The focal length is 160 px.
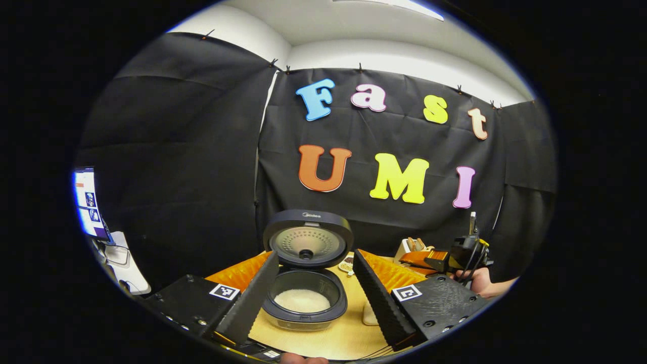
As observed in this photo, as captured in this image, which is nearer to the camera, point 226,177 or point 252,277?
point 252,277

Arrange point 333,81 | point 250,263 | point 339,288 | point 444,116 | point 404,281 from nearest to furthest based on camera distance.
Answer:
1. point 404,281
2. point 250,263
3. point 339,288
4. point 444,116
5. point 333,81

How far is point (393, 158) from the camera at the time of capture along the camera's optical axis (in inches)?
33.28

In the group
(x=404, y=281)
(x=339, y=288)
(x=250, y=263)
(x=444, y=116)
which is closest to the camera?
(x=404, y=281)

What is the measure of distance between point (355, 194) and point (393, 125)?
53.0cm

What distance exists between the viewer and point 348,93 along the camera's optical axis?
908 mm

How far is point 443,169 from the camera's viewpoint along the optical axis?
779 mm

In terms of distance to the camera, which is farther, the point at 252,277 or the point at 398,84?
the point at 398,84

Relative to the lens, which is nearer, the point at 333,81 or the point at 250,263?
the point at 250,263

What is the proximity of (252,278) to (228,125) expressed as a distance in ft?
3.126

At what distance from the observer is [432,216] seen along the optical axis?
0.779 m

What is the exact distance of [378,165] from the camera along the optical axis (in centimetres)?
86.4

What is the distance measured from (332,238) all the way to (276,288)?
9.94 inches

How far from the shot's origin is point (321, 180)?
93.9cm

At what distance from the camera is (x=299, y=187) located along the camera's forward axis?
3.153ft

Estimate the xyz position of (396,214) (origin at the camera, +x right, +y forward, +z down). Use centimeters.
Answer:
(41.8, 82.9, 19.9)

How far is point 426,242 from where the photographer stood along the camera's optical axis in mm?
777

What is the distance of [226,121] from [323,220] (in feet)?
2.783

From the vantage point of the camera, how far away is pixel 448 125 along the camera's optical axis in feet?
2.482

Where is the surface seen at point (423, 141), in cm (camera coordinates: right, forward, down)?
(61.1, 80.4, -28.9)

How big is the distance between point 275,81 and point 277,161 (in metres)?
0.731

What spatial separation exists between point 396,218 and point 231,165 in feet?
3.319

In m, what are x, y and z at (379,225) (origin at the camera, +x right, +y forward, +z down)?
(0.319, 0.839, 0.266)
